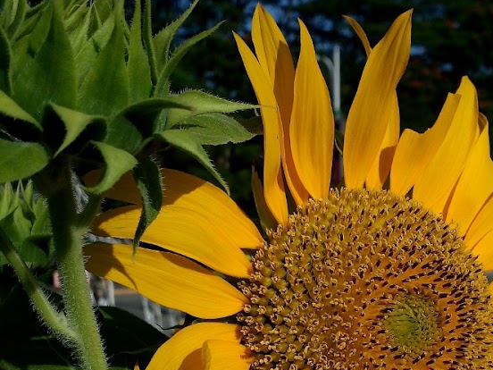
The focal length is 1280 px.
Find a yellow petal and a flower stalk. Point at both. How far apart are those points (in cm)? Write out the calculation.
Yellow petal: pixel (269, 132), depth ≈ 51.8 cm
Flower stalk: pixel (89, 339), depth ≈ 45.3 cm
Offset in the image plane ≈ 9.8 cm
Depth offset = 51.8 - 45.3 = 6.5 cm
Total distance = sqrt(offset in the image plane^2 + depth offset^2) = sqrt(9.8^2 + 6.5^2) = 11.8 cm
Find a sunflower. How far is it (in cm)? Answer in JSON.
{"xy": [376, 312], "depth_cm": 54.7}
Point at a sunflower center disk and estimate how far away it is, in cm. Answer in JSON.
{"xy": [369, 331], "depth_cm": 54.4}
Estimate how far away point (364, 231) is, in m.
0.552
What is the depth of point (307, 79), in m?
0.533
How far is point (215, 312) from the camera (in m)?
0.519
